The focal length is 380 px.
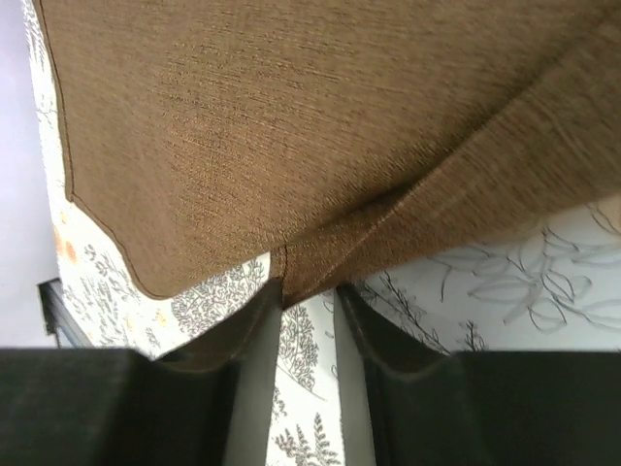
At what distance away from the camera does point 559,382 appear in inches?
1.27

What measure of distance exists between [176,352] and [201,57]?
11.9 centimetres

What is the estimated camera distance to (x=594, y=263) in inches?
3.73

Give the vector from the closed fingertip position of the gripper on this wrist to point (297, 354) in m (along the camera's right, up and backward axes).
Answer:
(-0.005, -0.038, -0.035)

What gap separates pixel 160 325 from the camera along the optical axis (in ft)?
0.93

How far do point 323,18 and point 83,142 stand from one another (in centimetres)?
25.1

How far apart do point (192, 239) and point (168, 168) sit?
0.120 feet

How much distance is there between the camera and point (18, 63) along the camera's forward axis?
1.098 feet

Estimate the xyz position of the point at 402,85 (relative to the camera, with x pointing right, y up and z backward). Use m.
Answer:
(0.023, 0.038, -0.096)

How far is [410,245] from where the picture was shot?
103 millimetres

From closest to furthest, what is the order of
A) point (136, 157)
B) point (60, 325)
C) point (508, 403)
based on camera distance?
point (508, 403) → point (136, 157) → point (60, 325)

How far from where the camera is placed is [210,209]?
0.16 metres

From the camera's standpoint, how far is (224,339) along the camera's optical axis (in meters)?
0.09

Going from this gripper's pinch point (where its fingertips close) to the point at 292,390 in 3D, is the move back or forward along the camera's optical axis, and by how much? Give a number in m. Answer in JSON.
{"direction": "forward", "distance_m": 0.046}

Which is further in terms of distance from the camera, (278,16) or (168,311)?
(168,311)

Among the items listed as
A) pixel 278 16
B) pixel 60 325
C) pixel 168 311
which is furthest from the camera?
pixel 60 325

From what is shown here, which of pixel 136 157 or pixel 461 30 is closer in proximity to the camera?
pixel 461 30

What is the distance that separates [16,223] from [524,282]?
498 mm

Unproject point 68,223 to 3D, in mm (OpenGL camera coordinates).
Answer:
(-234, 13, -365)

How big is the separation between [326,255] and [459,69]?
0.233 feet

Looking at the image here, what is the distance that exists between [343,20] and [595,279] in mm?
96

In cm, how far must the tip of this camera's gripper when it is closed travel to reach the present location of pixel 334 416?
7.2

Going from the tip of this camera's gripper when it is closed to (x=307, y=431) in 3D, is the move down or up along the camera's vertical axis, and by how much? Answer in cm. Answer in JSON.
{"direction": "down", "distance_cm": 8.1}

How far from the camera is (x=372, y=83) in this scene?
102mm

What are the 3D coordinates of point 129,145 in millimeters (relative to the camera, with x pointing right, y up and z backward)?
(-113, 57, -236)

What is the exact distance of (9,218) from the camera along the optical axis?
1.347ft
